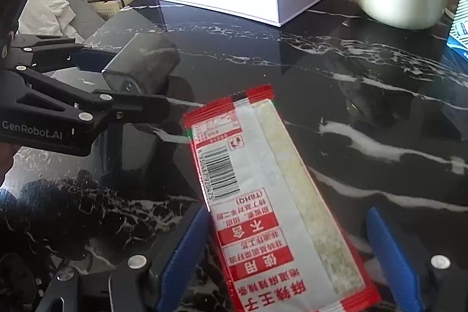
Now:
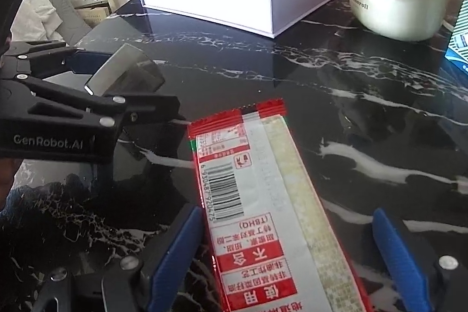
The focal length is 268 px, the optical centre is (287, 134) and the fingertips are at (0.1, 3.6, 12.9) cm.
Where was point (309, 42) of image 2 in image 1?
[315, 30]
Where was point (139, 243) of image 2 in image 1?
[149, 212]
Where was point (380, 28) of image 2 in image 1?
[383, 17]
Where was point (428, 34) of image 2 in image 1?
[429, 22]
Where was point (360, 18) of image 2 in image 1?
[364, 8]
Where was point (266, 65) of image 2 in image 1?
[273, 52]
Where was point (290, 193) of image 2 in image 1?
[281, 168]
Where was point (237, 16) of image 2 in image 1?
[245, 6]
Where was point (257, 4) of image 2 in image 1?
out of view
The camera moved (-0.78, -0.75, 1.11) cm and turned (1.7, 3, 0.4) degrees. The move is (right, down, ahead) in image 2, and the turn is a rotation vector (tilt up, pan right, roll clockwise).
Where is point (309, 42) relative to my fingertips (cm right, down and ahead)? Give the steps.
Match in image 1: (315, 30)
Lens distortion: too large to triangulate
Depth ≈ 22.3 cm
Right of the camera ≈ 1.9 cm
Down from the camera ≈ -8.1 cm
From the fingertips = (right, down, depth) − fingertips = (1.9, -8.1, 22.3) − (0.1, 3.6, 12.9) = (1.8, -11.7, 9.4) cm
Is that point where the fingertips would close? no
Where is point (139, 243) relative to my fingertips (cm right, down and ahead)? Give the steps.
Match in image 1: (149, 212)
Lens distortion: too large to triangulate
Depth ≈ 11.3 cm
Right of the camera ≈ -7.5 cm
Down from the camera ≈ 5.5 cm
From the fingertips = (right, down, depth) − fingertips = (-7.5, 5.5, 11.3) − (0.1, 3.6, 12.9) = (-7.6, 1.9, -1.6) cm
Is that point where the fingertips would close? no
